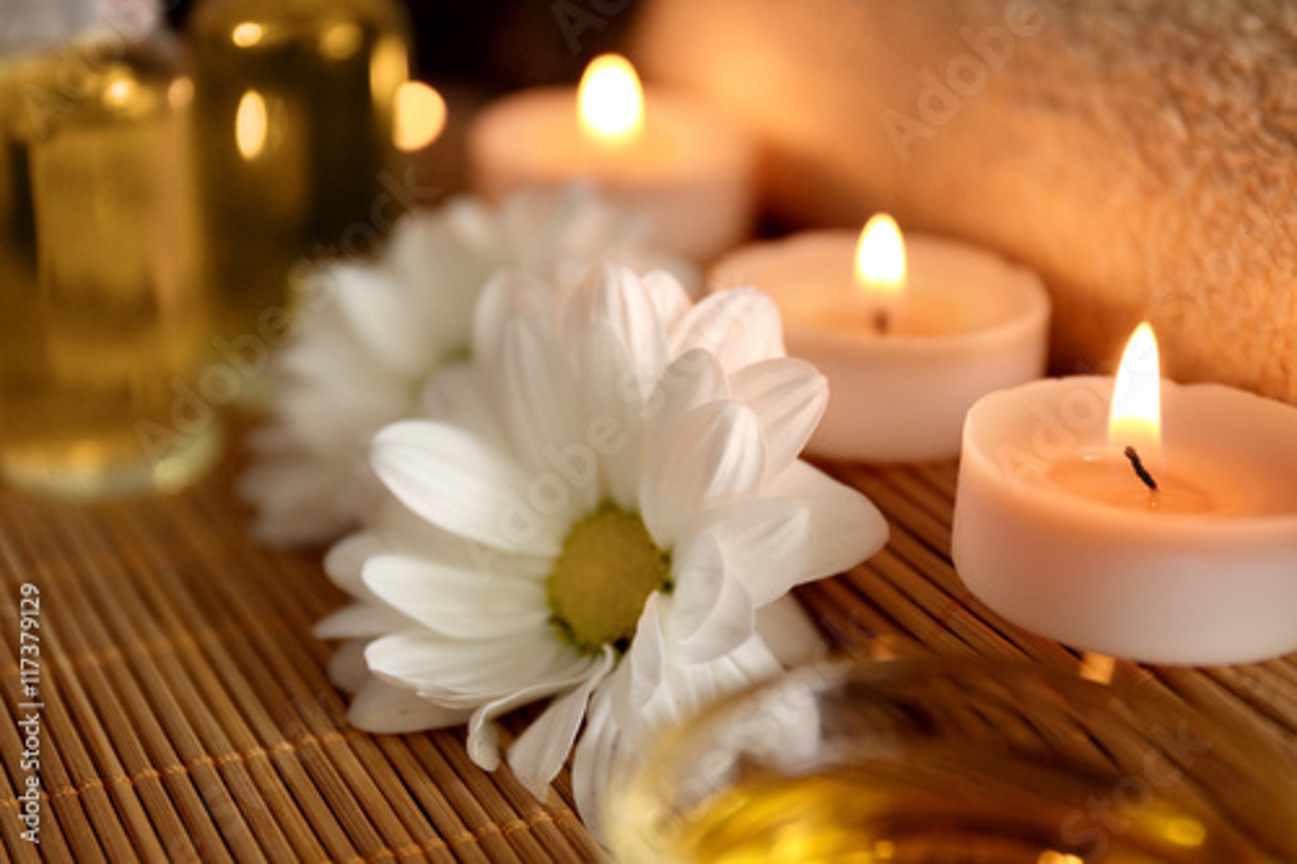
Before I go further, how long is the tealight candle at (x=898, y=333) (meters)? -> 0.039m
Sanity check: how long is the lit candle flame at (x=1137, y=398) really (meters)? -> 0.013m
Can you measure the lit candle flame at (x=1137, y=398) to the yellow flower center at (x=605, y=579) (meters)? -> 0.057m
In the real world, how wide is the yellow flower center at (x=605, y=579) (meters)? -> 0.015m
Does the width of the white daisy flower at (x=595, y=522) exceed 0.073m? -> No
